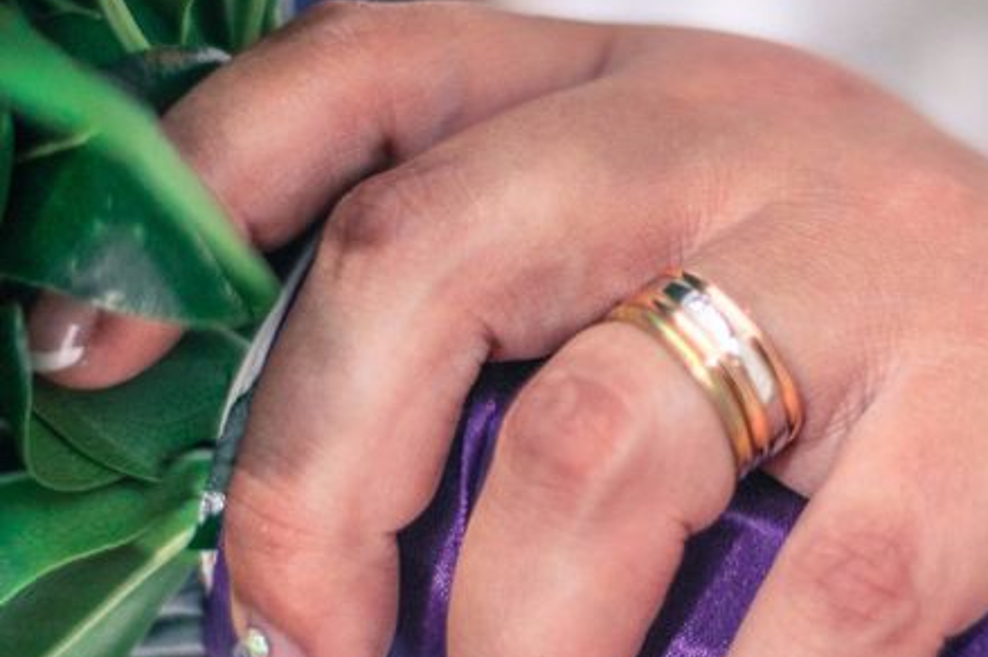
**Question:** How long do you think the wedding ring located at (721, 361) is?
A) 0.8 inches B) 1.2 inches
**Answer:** A) 0.8 inches

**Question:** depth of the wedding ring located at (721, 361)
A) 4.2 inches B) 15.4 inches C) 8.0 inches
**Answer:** C) 8.0 inches

